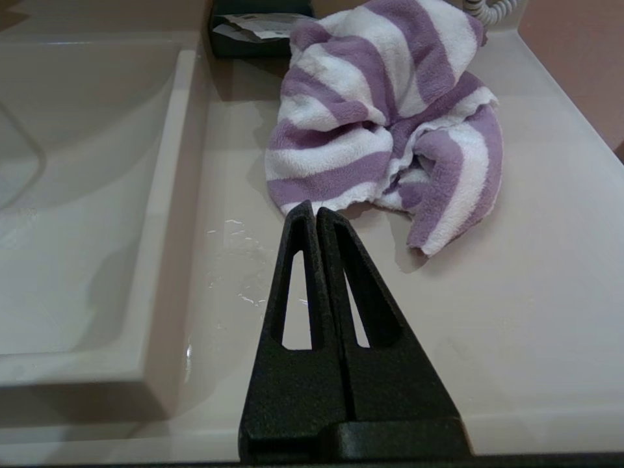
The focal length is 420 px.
1. At what distance from the camera does point (576, 57) appear (inches)?
Roughly 20.9 inches
2. Of the two, point (12, 108) and point (322, 28), which one is farther back?
Point (12, 108)
3. what is distance of point (493, 421) to the camera
Answer in inches.
Roughly 9.0 inches
4. Is the separation between point (494, 286) and the camera under 20 inches?
Yes
5. From this vantage point, how far off is point (9, 215) (inches)?
Roughly 14.6 inches
